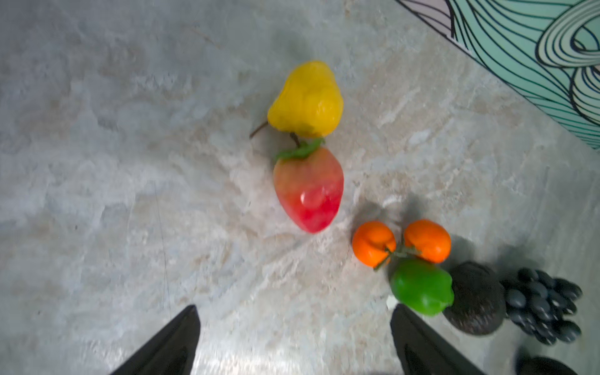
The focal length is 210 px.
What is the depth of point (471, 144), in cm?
27.8
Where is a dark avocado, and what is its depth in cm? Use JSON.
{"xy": [476, 313], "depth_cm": 20.9}
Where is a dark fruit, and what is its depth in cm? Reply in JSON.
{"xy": [515, 297], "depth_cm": 24.7}
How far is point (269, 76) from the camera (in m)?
0.198
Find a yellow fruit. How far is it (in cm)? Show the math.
Pixel: (307, 108)
Edge pixels: (283, 86), (340, 119)
Size in pixels = √((340 - 283)² + (119 - 86)²) = 66 px
Real size ≈ 5.1 cm
Depth = focal length · real size / size in pixels = 210 · 5.1 / 66 = 16.2 cm
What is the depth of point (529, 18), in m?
0.249
